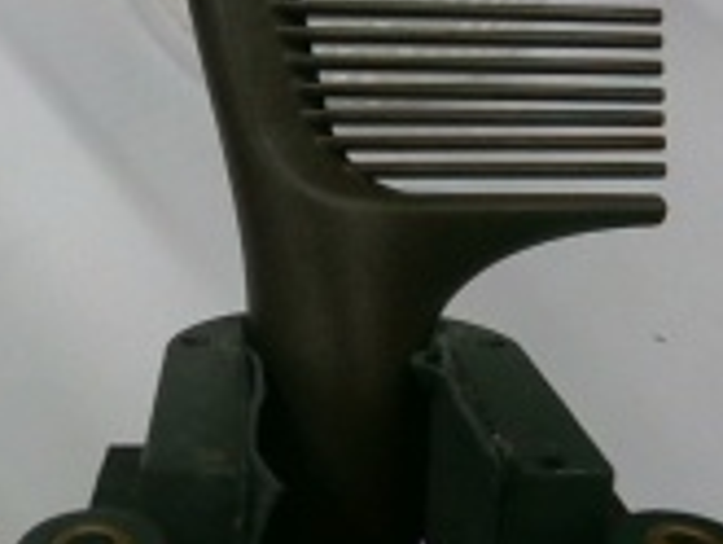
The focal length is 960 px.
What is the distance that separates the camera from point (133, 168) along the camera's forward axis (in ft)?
0.795

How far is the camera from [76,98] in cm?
25.1

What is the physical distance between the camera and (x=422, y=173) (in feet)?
0.316

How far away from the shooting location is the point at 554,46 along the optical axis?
0.098m

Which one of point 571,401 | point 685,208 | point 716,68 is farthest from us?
point 716,68

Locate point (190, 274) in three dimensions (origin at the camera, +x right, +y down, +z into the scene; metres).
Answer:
(-0.042, 0.001, 0.229)

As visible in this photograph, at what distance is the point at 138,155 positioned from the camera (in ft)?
0.802

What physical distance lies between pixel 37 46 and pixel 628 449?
18.5cm

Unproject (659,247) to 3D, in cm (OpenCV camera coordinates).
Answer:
(7.4, -0.6, 25.1)

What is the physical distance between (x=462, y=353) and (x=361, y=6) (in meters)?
0.035

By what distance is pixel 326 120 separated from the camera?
0.094m

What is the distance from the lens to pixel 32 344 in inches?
8.41

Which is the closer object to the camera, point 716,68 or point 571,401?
point 571,401

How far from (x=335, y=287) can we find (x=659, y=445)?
154 millimetres

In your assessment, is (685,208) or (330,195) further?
(685,208)

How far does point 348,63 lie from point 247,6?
0.011 metres

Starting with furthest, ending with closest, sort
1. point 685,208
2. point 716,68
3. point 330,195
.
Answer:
point 716,68, point 685,208, point 330,195

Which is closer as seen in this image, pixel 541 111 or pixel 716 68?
pixel 541 111

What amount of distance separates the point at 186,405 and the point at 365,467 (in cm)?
2.0

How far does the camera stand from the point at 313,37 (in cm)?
9.4

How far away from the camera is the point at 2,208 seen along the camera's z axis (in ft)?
0.758

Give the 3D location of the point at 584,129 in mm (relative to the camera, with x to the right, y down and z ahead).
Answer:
(22, -14, 99)
